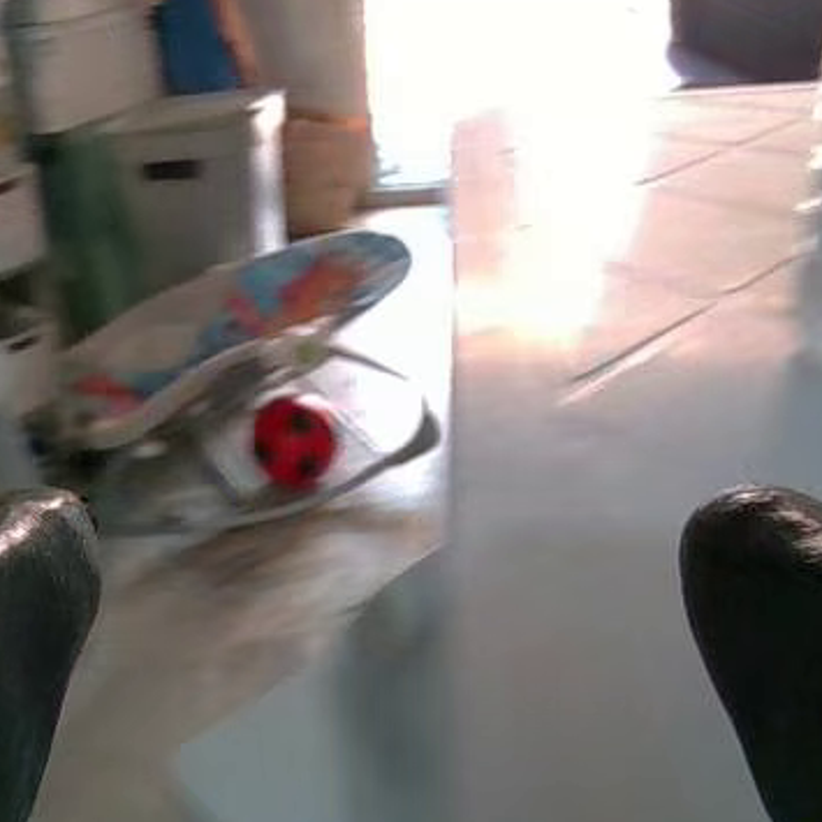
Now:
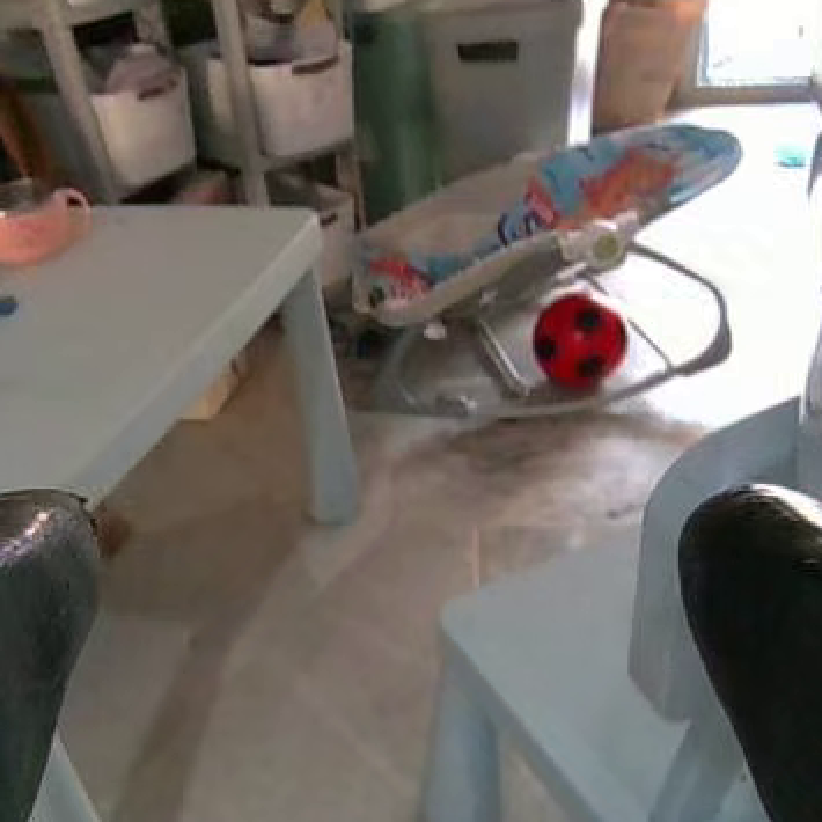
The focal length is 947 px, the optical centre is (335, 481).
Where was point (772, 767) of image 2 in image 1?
on the gripper
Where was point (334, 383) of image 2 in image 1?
hidden
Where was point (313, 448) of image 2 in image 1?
hidden
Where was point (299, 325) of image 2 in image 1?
out of view
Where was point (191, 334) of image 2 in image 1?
out of view
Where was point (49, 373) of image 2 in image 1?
out of view
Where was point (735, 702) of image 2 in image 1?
on the gripper
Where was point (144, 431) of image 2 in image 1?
out of view
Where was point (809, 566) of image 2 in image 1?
on the gripper
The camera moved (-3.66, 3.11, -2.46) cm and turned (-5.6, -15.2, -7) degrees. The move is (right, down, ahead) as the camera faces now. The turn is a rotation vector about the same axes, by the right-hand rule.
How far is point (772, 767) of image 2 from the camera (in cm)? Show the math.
Match in image 1: it moves with the camera, so can't triangulate
Depth by eye ~ 8.5 cm
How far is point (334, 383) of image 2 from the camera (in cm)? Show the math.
Match in image 1: hidden, so can't triangulate
Depth by eye ~ 124.1 cm
